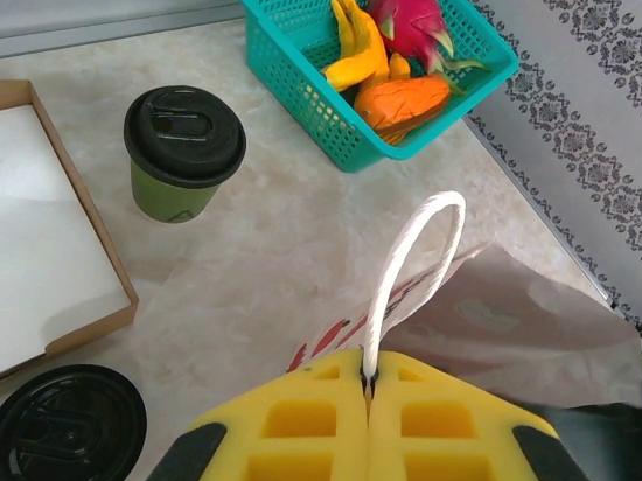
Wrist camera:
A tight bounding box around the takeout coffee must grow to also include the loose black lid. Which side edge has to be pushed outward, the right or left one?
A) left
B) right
A
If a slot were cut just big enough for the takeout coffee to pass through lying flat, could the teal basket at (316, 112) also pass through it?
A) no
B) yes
A
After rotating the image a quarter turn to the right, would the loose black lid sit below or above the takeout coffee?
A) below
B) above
B
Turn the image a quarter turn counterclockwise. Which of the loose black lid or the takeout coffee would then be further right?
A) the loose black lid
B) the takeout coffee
A
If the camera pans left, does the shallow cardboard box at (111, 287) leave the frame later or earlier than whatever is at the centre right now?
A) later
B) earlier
A
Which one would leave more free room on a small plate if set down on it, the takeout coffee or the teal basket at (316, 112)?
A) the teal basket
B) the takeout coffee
B
